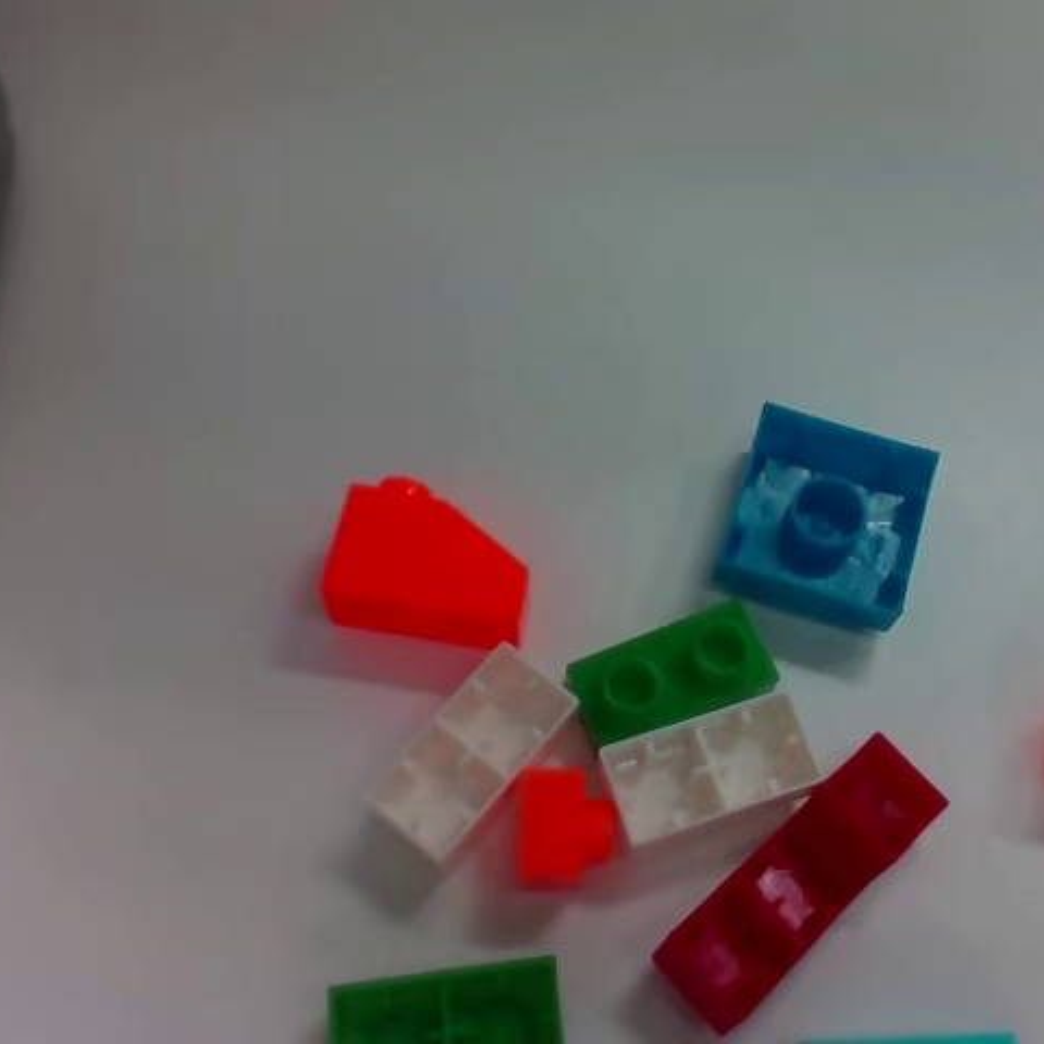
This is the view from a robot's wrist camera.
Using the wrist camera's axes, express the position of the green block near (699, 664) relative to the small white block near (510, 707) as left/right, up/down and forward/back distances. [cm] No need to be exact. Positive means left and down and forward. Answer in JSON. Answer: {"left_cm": -3, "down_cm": -1, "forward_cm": 0}
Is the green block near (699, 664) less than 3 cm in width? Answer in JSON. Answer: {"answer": true}
